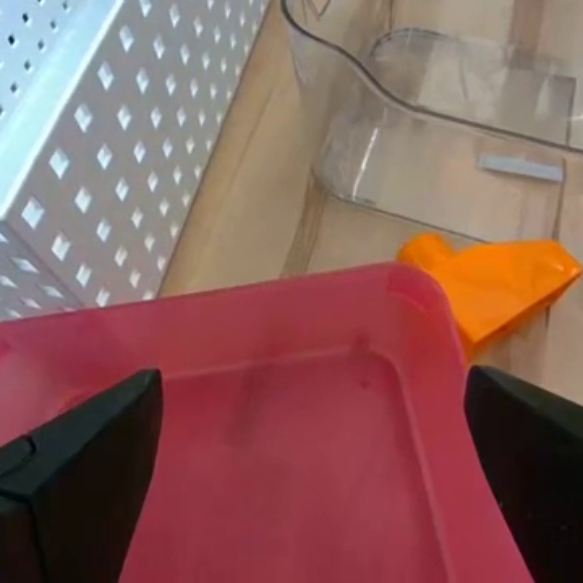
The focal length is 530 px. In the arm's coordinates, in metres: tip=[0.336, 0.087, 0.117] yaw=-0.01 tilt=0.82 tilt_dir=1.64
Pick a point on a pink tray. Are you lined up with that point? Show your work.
Pink tray: at (318, 485)
Spot straight below the gripper: (320, 477)
Offset right in the picture ≈ -0.001 m
Offset up in the picture ≈ -0.004 m
Picture right, in the arm's axes = (cos(yaw), sin(yaw)) = (cos(-0.01), sin(-0.01)) = (1.000, -0.010)
Picture up, in the arm's axes = (-sin(yaw), cos(yaw)) = (0.010, 1.000)
Move = offset right × picture right + offset up × picture up = -0.001 × (1.000, -0.010) + (-0.004) × (0.010, 1.000) = (-0.001, -0.004) m
Goal = tip + move = (0.336, 0.087) + (-0.001, -0.004) = (0.335, 0.083) m
Distance to move = √((-0.001)² + (-0.004)²) = 0.004 m
Lined up (within 0.02 m)? 0.004 < 0.02, so yes
